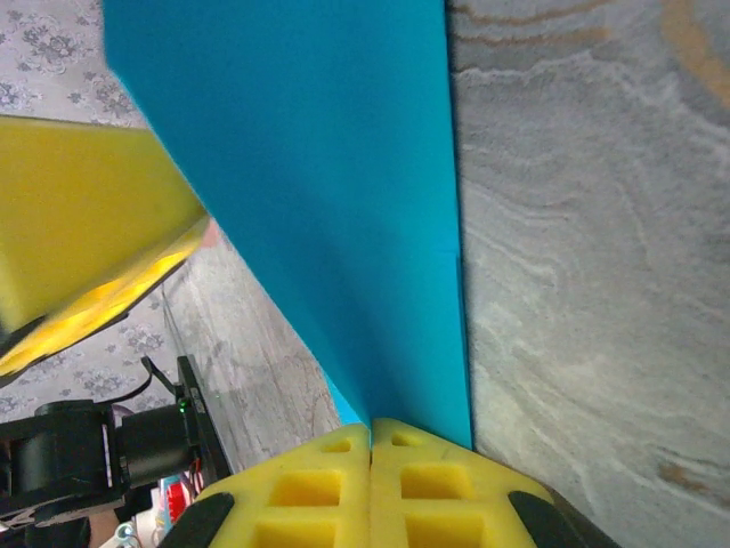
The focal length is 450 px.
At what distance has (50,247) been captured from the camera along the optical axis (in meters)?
0.072

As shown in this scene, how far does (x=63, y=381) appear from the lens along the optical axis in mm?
620

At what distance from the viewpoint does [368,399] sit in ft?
0.295

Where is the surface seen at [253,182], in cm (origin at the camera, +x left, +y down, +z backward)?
(2.0, -1.7, -8.0)

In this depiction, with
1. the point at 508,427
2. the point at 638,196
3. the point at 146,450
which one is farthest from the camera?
the point at 146,450

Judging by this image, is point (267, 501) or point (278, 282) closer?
point (267, 501)

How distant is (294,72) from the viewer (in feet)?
0.255

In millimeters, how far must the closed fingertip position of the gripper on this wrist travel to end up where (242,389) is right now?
175

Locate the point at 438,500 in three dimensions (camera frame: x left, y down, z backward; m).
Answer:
(-0.010, 0.031, -0.061)

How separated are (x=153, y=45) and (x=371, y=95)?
1.47 inches

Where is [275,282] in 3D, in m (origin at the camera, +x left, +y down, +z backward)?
(0.017, 0.002, -0.084)

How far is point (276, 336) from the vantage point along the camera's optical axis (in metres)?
0.180

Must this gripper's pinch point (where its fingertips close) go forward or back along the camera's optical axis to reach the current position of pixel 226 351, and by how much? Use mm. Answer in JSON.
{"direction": "forward", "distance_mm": 185}

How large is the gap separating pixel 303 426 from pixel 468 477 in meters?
0.104

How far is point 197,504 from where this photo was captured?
0.062 m

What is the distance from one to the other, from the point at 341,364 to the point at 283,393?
100mm

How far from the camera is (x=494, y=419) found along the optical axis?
75 millimetres

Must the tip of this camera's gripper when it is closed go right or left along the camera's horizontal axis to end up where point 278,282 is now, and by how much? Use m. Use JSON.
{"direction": "left", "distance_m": 0.018}

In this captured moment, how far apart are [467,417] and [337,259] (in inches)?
1.46

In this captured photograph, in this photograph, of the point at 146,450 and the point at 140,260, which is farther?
the point at 146,450

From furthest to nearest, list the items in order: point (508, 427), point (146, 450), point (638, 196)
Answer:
point (146, 450)
point (508, 427)
point (638, 196)

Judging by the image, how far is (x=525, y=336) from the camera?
67 mm

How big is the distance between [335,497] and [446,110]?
66 millimetres

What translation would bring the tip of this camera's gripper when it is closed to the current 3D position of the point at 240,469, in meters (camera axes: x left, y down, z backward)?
(0.083, 0.092, -0.195)

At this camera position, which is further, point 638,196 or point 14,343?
point 14,343

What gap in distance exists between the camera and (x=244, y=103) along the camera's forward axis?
0.078 meters
